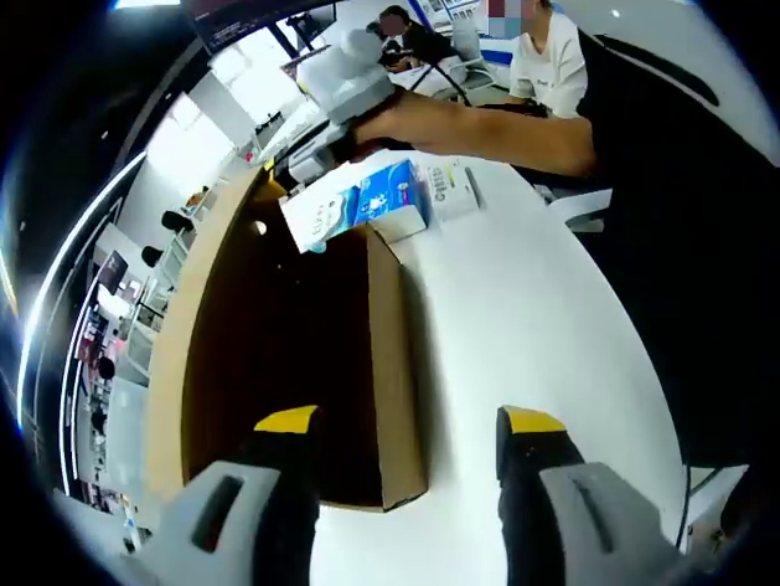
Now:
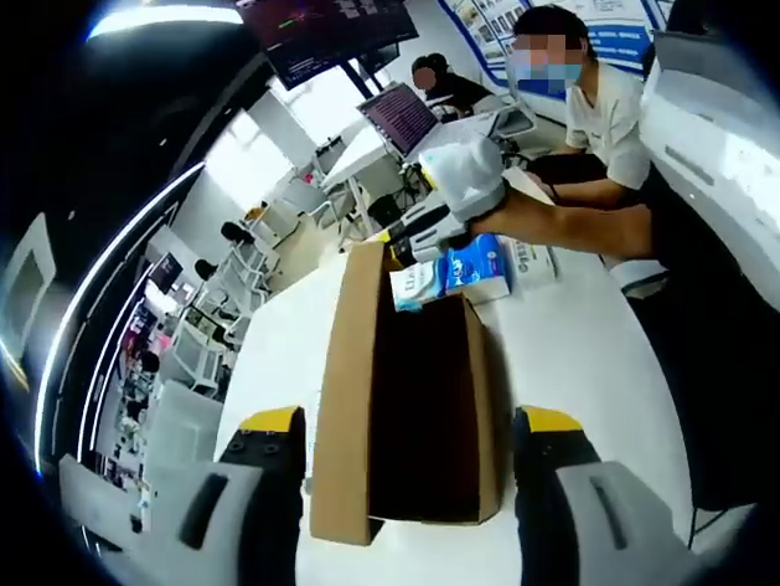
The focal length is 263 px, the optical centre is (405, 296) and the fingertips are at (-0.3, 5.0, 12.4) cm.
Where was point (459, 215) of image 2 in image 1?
[334, 115]
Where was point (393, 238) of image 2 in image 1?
[276, 162]
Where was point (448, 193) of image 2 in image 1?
[319, 90]
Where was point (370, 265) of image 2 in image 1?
[239, 189]
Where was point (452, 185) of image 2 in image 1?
[322, 81]
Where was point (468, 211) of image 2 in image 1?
[344, 110]
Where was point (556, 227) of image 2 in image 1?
[462, 130]
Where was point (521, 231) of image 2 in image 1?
[418, 135]
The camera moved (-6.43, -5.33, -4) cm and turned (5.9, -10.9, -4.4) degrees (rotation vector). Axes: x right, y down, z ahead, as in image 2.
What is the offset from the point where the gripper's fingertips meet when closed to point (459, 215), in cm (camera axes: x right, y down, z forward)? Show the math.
In image 1: (334, 115)
Lens distortion: too large to triangulate
Estimated depth ≈ 23.8 cm
Right of the camera ≈ 5.1 cm
Down from the camera ≈ -7.7 cm
From the fingertips = (right, down, depth) - fingertips = (5.1, -7.7, 23.8) - (-0.3, 5.0, 12.4) = (5.4, -12.7, 11.4) cm
Between the fingers? no
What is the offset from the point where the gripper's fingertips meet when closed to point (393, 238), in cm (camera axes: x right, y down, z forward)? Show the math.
In image 1: (276, 162)
Lens distortion: too large to triangulate
Estimated depth ≈ 29.1 cm
Right of the camera = (x - centre x) * depth / focal length = (393 - 405) * 29.1 / 263 = -1.3 cm
Down from the camera = (y - centre y) * depth / focal length = (238 - 296) * 29.1 / 263 = -6.4 cm
From the fingertips = (right, down, depth) - fingertips = (-1.3, -6.4, 29.1) - (-0.3, 5.0, 12.4) = (-1.0, -11.4, 16.7) cm
Between the fingers? no
